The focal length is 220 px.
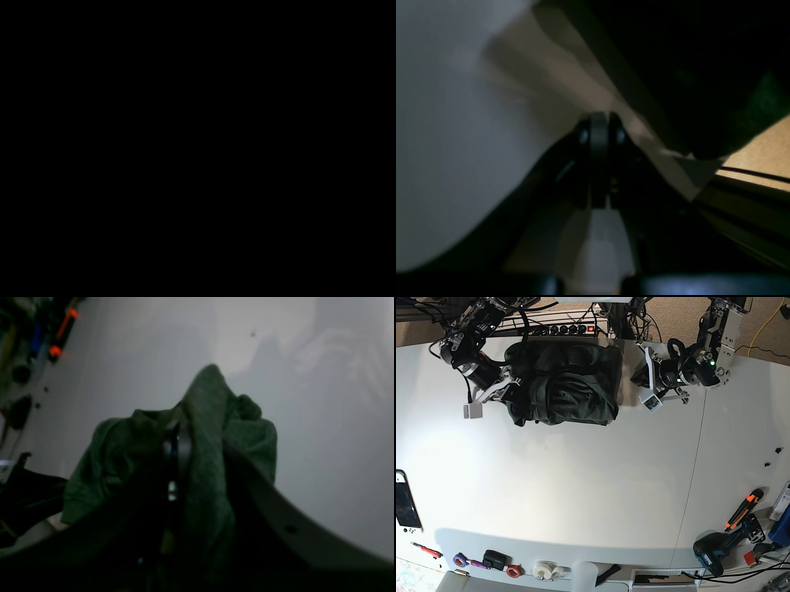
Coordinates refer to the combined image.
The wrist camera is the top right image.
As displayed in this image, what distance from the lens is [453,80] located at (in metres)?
0.115

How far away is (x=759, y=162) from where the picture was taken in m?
1.013

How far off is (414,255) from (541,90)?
0.111 meters

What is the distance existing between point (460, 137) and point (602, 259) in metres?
0.109

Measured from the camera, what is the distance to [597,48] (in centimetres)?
12.7

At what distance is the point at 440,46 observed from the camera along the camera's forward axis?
113mm

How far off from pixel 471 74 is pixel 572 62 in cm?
5.3

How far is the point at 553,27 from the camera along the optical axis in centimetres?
12.2

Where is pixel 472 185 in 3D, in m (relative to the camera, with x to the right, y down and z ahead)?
(-0.064, 0.021, 0.121)

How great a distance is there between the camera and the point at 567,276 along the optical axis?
0.135m

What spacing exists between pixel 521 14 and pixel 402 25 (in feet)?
0.186

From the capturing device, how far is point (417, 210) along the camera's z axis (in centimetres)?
11.7

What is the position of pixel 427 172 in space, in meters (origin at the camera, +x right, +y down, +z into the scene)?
(-0.085, 0.013, 0.116)

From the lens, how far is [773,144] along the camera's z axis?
1.020 meters
